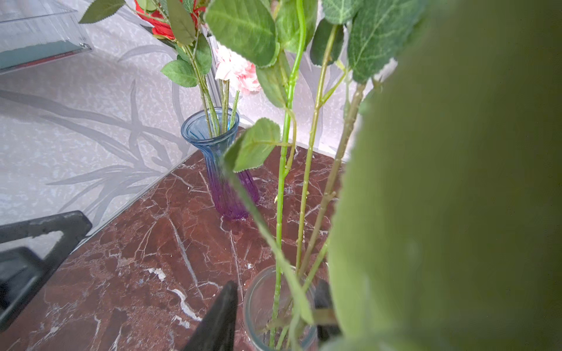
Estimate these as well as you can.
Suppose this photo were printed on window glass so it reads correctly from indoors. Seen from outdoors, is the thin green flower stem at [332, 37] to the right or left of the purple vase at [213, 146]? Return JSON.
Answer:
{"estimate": "left"}
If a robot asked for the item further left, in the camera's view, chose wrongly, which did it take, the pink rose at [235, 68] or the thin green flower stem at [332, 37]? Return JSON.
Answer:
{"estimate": "the thin green flower stem"}
